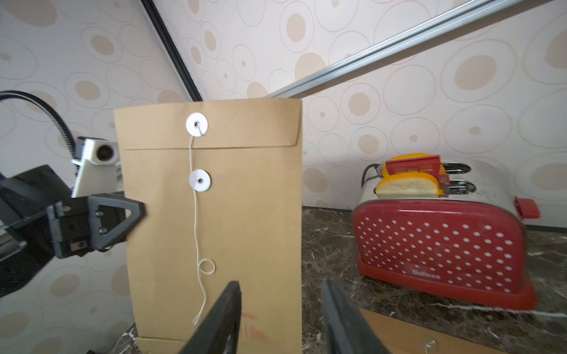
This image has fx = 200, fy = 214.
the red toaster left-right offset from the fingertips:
Right 11 inches
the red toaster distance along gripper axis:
7 inches
